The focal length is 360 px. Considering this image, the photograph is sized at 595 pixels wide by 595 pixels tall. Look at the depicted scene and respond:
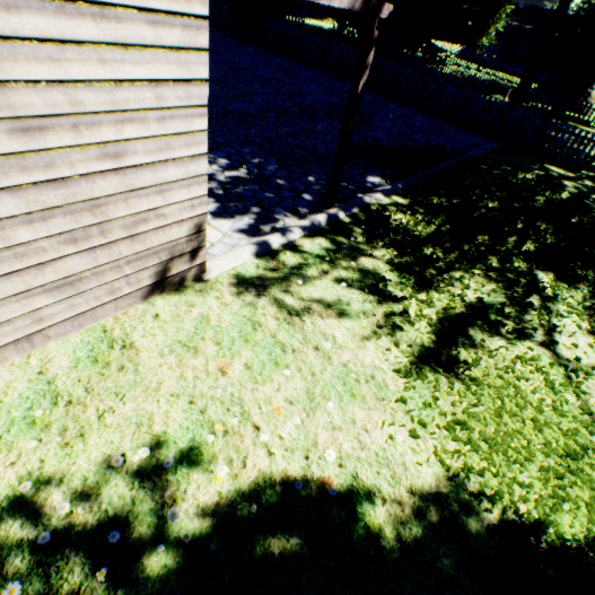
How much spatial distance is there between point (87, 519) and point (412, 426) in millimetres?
2902

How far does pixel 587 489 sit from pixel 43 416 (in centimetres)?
513

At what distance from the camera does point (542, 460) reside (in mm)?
3612

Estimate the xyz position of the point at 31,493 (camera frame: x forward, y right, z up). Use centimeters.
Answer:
(279, -195, -144)

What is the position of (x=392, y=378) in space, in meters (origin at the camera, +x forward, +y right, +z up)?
(4.13, 1.11, -0.94)

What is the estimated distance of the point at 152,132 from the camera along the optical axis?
3.34m

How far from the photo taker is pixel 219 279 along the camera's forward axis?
4935 mm

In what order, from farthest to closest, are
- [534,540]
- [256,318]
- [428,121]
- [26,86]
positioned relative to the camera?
1. [428,121]
2. [256,318]
3. [534,540]
4. [26,86]

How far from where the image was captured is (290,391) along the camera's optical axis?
379cm

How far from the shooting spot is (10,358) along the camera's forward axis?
11.6 feet

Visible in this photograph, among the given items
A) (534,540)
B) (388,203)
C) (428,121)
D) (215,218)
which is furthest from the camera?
(428,121)

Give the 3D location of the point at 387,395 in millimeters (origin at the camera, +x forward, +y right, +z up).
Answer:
(3942, 1006, -1089)

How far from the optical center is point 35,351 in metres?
3.68

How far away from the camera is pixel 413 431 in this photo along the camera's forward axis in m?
3.60

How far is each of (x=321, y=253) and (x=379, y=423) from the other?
299 cm

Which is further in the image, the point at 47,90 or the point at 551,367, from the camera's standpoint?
the point at 551,367

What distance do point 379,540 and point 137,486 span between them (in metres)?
1.98

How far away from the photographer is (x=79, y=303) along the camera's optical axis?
3.75 meters

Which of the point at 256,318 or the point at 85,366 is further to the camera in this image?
the point at 256,318

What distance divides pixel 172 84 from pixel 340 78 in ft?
56.7

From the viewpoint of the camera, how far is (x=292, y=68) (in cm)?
1716

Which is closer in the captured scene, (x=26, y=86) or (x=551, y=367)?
(x=26, y=86)

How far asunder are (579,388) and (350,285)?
3294mm
